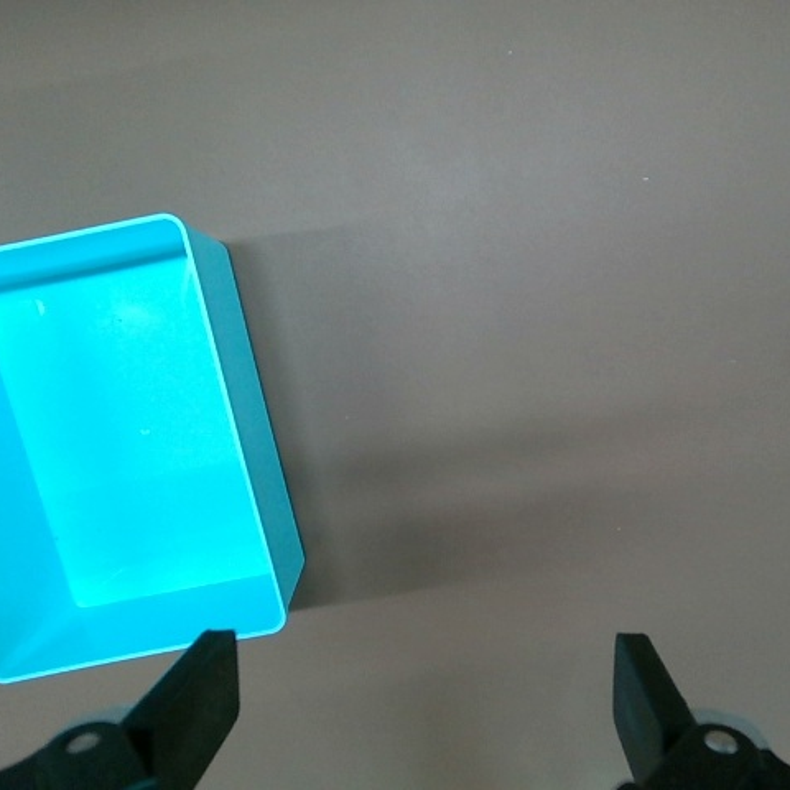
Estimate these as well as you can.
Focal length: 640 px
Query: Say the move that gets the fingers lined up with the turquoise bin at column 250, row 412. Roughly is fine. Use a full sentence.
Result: Lining up the fingers on the turquoise bin means moving them 16 cm to the left and 2 cm up.
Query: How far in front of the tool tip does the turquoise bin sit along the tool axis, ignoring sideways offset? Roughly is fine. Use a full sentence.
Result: The gripper's remaining advance to be level with the turquoise bin is 34 cm.
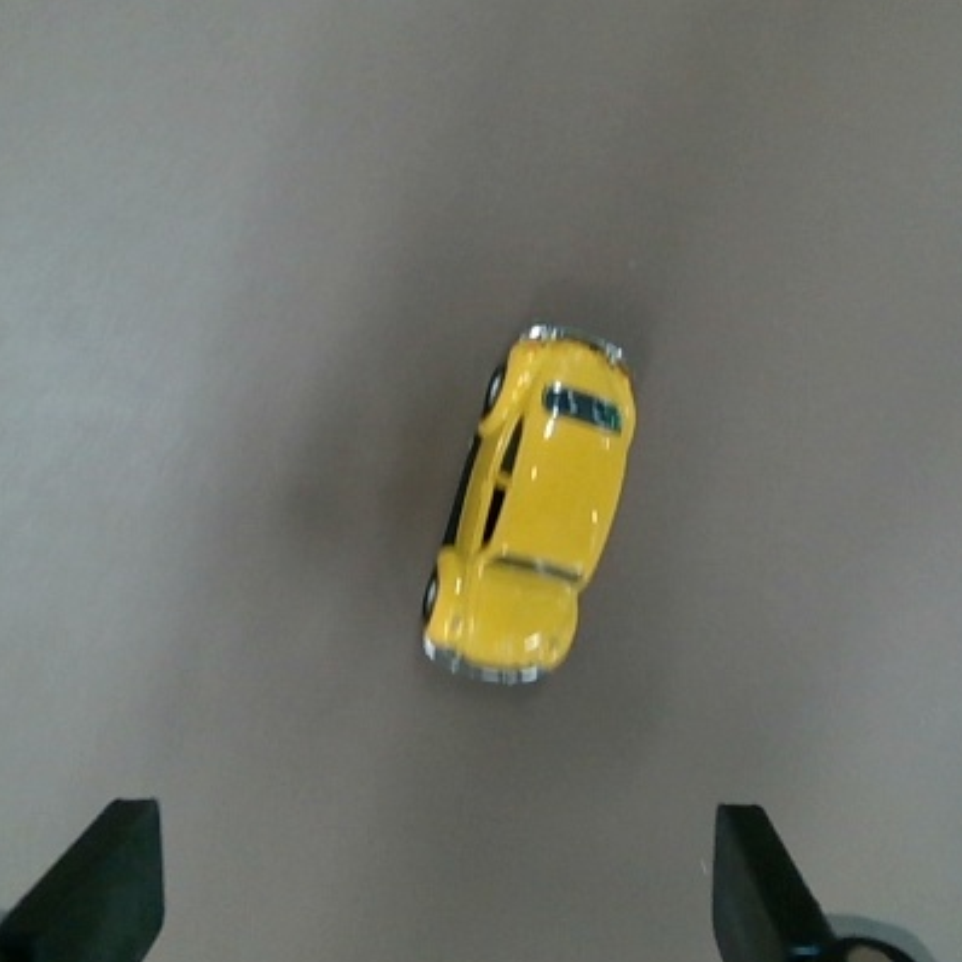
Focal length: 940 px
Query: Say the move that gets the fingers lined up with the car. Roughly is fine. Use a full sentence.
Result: Lining up the fingers on the car means moving them 2 cm to the right and 4 cm up.
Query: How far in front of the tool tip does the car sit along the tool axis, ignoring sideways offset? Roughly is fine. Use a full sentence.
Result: The gripper's remaining advance to be level with the car is 11 cm.
